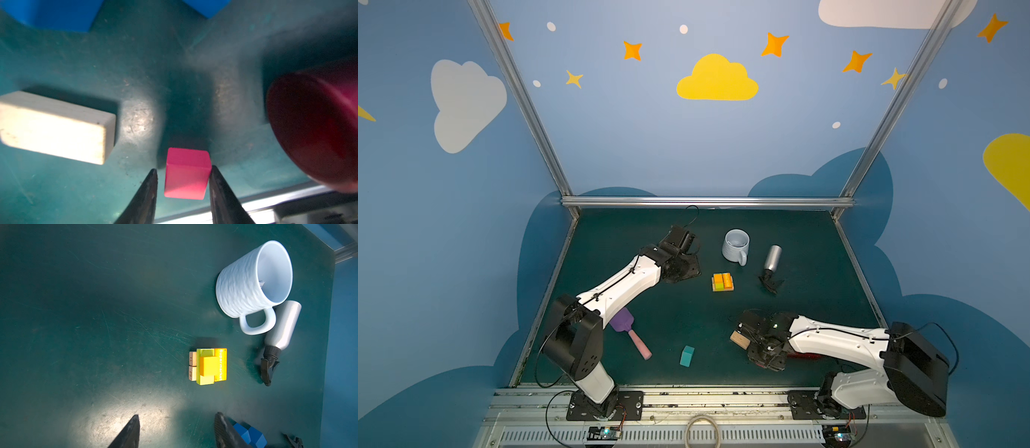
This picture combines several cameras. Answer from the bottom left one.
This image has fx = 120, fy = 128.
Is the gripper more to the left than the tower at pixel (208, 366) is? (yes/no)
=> Yes.
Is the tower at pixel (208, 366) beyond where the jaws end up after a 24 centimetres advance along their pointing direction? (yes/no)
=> No.
